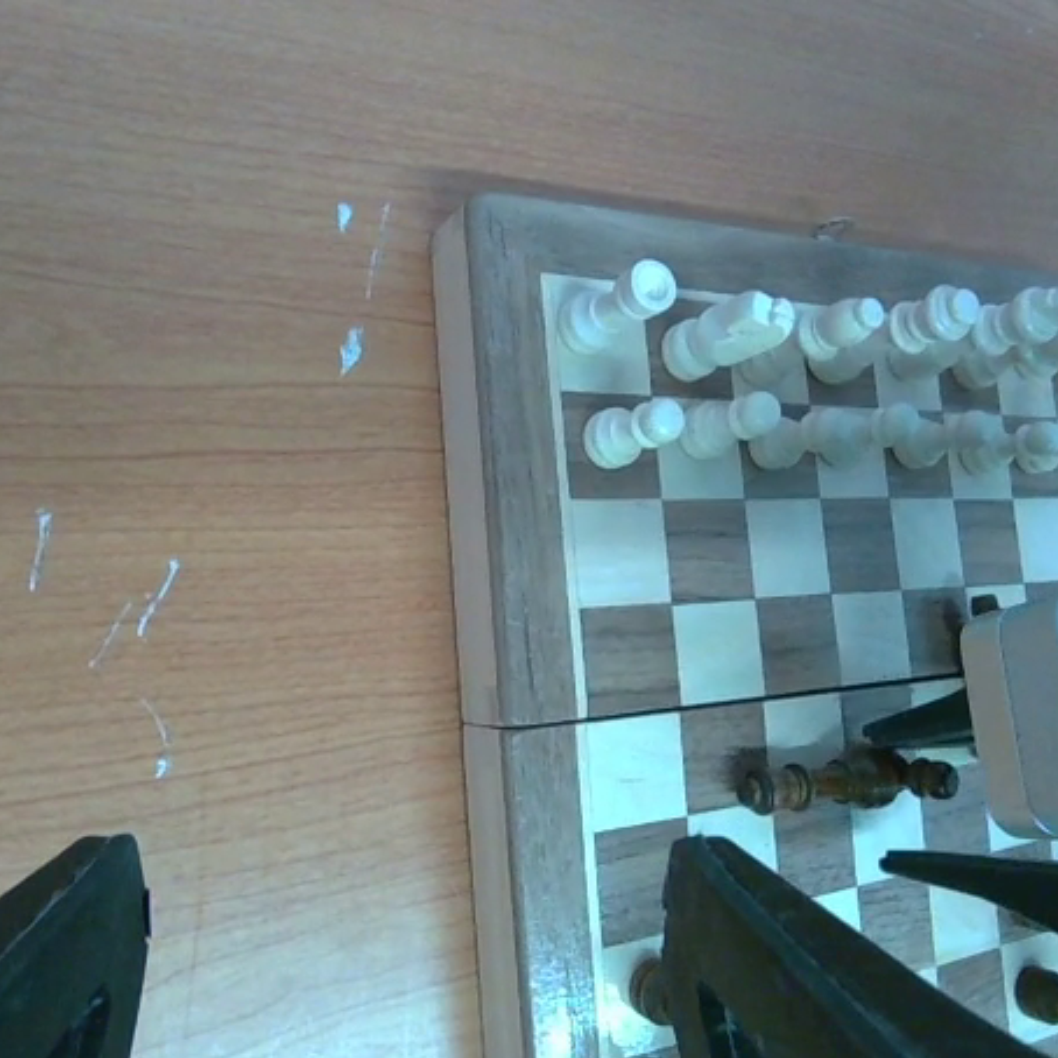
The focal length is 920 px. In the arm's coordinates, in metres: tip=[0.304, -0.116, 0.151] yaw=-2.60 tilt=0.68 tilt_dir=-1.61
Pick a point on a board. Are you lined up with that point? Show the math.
Board: at (669, 616)
Spot straight below the gripper: (173, 770)
Error right in the picture ≈ 0.130 m
Error up in the picture ≈ 0.039 m
Picture right, in the arm's axes = (cos(yaw), sin(yaw)) = (cos(-2.60), sin(-2.60)) = (-0.857, -0.516)
Picture up, in the arm's axes = (-sin(yaw), cos(yaw)) = (0.516, -0.857)
Move = error right × picture right + error up × picture up = 0.130 × (-0.857, -0.516) + 0.039 × (0.516, -0.857) = (-0.091, -0.101) m
Goal = tip + move = (0.304, -0.116) + (-0.091, -0.101) = (0.213, -0.217) m
Distance to move = √((-0.091)² + (-0.101)²) = 0.136 m
Lined up (within 0.02 m)? 0.136 ≥ 0.02, so no
